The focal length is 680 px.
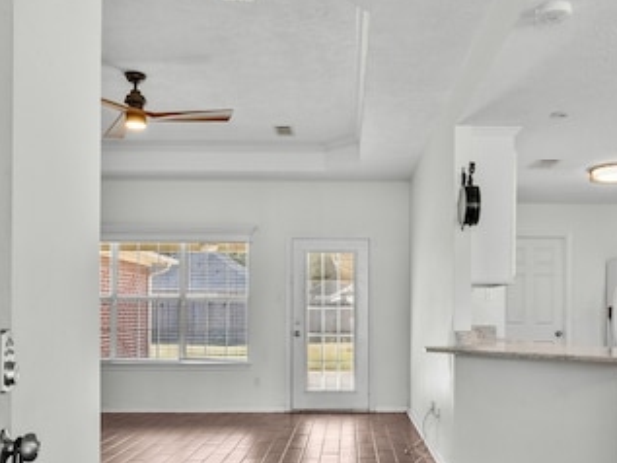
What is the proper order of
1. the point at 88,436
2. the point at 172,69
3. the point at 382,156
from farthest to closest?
the point at 382,156
the point at 172,69
the point at 88,436

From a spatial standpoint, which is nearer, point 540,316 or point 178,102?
point 178,102

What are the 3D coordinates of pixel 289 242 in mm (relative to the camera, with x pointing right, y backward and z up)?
(-203, -7622, -141)

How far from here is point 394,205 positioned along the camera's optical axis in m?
7.60

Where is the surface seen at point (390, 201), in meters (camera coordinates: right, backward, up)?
(0.93, -7.60, 0.32)

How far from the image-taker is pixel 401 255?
7.52 metres

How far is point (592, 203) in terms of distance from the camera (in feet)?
25.0

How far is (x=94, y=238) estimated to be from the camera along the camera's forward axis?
6.46 feet

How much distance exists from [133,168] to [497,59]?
4.78 metres

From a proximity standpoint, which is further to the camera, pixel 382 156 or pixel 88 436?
pixel 382 156

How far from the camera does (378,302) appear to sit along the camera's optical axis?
7.47m

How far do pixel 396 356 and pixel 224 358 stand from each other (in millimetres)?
1900

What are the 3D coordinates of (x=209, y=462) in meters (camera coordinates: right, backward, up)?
(-0.73, -4.88, -1.70)

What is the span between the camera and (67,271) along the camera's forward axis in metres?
1.75

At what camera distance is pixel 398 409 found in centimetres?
726

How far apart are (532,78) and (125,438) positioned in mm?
4453

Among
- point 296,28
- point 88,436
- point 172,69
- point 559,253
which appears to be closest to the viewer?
point 88,436

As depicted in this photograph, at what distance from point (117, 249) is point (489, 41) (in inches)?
207

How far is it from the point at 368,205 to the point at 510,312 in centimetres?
205

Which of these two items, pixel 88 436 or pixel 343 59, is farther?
pixel 343 59

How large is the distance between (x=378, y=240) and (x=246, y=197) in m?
1.55

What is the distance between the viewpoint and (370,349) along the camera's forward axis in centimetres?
735

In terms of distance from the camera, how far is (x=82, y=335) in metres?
1.84
